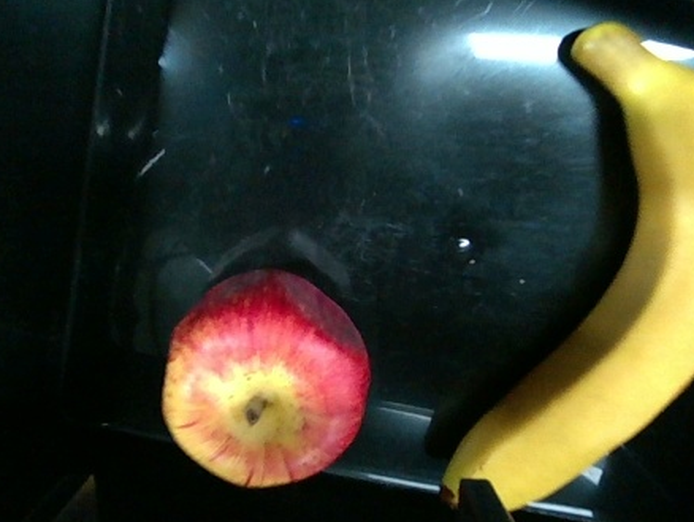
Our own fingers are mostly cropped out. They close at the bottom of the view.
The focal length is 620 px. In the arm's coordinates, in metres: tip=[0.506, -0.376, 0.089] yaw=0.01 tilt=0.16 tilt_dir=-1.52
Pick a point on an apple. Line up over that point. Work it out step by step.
Apple: pixel (266, 384)
Going straight down, the gripper lands at: (282, 455)
Offset right in the image ≈ -0.004 m
Offset up in the image ≈ 0.023 m
Image right, in the arm's axes = (cos(yaw), sin(yaw)) = (cos(0.01), sin(0.01)) = (1.000, 0.010)
Image up, in the arm's axes = (-sin(yaw), cos(yaw)) = (-0.010, 1.000)
Move = offset right * image right + offset up * image up = -0.004 * (1.000, 0.010) + 0.023 * (-0.010, 1.000) = (-0.004, 0.023) m
Target = tip + move = (0.506, -0.376) + (-0.004, 0.023) = (0.502, -0.353) m
Length of the move = sqrt((-0.004)^2 + 0.023^2) = 0.023 m
Lined up to begin with (within 0.02 m)? 0.023 >= 0.02, so no
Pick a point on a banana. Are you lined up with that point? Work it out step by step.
Banana: pixel (678, 295)
Going straight down, the gripper lands at: (282, 455)
Offset right in the image ≈ 0.133 m
Offset up in the image ≈ 0.043 m
Image right, in the arm's axes = (cos(yaw), sin(yaw)) = (cos(0.01), sin(0.01)) = (1.000, 0.010)
Image up, in the arm's axes = (-sin(yaw), cos(yaw)) = (-0.010, 1.000)
Move = offset right * image right + offset up * image up = 0.133 * (1.000, 0.010) + 0.043 * (-0.010, 1.000) = (0.133, 0.044) m
Target = tip + move = (0.506, -0.376) + (0.133, 0.044) = (0.639, -0.332) m
Length of the move = sqrt(0.133^2 + 0.044^2) = 0.140 m
Lined up (within 0.02 m)? 0.140 >= 0.02, so no
